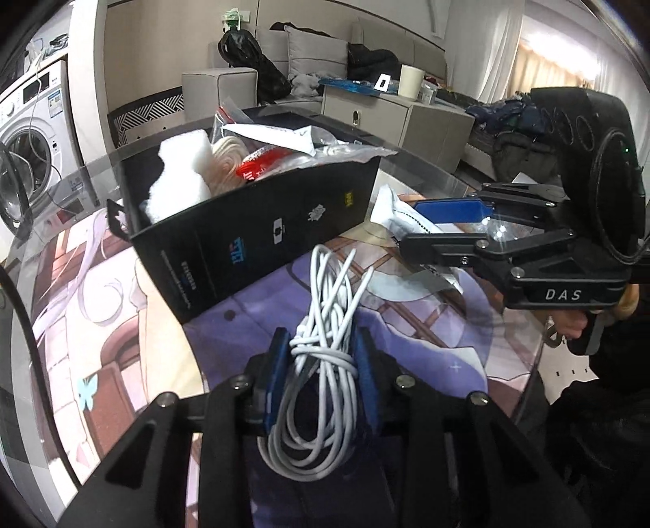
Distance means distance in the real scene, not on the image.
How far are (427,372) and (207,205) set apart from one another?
15.5cm

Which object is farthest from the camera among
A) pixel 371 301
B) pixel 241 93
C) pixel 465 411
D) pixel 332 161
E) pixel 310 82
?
pixel 310 82

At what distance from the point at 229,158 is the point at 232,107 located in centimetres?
5.2

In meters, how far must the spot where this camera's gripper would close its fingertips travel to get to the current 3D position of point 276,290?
0.052

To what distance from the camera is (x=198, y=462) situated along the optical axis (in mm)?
86

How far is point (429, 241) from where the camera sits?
0.133m

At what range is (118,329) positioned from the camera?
0.126 m

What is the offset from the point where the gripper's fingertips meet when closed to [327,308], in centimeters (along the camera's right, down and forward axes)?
(0.2, -1.6, -1.2)

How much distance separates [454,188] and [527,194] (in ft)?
0.665

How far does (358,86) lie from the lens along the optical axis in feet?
2.398

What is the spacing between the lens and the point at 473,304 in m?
0.177

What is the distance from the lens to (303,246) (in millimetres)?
182

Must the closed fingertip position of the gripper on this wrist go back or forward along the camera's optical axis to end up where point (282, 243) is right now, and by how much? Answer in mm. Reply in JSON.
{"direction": "forward", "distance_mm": 31}

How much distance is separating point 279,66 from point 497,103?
1690 mm

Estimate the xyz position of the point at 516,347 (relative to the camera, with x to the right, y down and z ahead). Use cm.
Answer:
(15.9, 6.3, 15.3)

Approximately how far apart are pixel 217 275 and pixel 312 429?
0.100m

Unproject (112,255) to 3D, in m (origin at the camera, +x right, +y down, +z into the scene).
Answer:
(-0.190, -0.013, 0.165)

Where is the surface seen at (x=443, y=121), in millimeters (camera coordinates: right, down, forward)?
(496, -615, 812)

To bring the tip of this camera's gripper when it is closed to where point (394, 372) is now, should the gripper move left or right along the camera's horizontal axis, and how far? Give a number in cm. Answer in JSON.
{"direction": "right", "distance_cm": 2.8}

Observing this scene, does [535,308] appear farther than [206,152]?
No

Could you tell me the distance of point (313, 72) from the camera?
3.777 ft

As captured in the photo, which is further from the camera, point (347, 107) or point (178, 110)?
point (178, 110)

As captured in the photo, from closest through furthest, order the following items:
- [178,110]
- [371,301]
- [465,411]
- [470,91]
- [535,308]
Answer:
[465,411] → [535,308] → [371,301] → [178,110] → [470,91]

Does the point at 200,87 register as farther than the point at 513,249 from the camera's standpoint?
Yes

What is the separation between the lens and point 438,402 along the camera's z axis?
6.5 cm

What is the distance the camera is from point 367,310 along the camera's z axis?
16.4 centimetres

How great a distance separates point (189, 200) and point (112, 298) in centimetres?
10.5
